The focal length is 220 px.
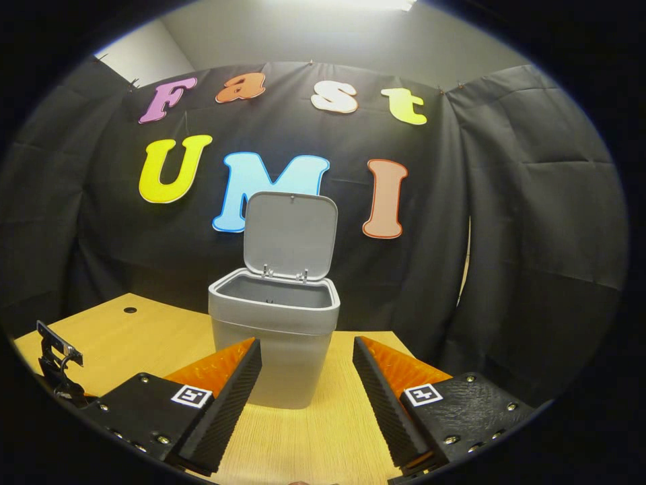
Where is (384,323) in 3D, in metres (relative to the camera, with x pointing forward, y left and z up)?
(0.749, -0.242, -0.351)

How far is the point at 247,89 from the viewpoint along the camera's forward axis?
62.4 centimetres

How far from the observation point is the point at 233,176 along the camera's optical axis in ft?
1.99

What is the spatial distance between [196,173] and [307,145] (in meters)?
0.39

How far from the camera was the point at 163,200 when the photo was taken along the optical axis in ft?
1.92

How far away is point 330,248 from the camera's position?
0.44m

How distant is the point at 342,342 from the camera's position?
62.8 cm

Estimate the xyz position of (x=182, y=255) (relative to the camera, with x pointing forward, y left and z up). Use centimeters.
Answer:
(62.1, 47.9, -4.8)

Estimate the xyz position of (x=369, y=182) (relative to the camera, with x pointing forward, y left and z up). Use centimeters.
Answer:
(66.5, -15.5, 22.0)

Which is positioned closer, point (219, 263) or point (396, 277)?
point (219, 263)

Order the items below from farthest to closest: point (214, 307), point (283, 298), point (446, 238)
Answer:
point (446, 238) → point (283, 298) → point (214, 307)

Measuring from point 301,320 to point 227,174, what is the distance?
58.1 centimetres

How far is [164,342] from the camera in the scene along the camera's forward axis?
0.40m

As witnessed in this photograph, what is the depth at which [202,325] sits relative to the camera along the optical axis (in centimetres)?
57.6

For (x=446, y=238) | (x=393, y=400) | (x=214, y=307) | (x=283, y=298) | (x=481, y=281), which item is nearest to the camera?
(x=393, y=400)

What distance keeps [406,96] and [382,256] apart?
2.615 ft

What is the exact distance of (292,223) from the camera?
43.1 centimetres

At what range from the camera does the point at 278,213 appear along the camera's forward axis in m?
0.43

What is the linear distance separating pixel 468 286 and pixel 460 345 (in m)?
0.25

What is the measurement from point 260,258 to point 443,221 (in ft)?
2.10

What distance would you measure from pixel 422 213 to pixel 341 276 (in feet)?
1.28

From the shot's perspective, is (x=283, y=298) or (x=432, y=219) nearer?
(x=283, y=298)

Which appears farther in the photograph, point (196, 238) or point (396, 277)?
point (396, 277)
